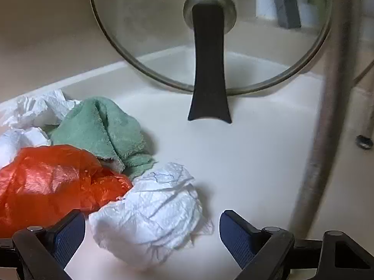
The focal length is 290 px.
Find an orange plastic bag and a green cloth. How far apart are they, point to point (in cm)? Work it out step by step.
Orange plastic bag: at (37, 183), depth ≈ 20.9 cm
Green cloth: at (111, 134), depth ≈ 29.6 cm
Offset in the image plane ≈ 6.2 cm
Depth offset = 29.6 − 20.9 = 8.7 cm
Straight-line distance = √(offset in the image plane² + depth offset²) = √(6.2² + 8.7²) = 10.7 cm
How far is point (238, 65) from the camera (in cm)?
45.5
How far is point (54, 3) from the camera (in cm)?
34.8
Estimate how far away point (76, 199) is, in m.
0.213
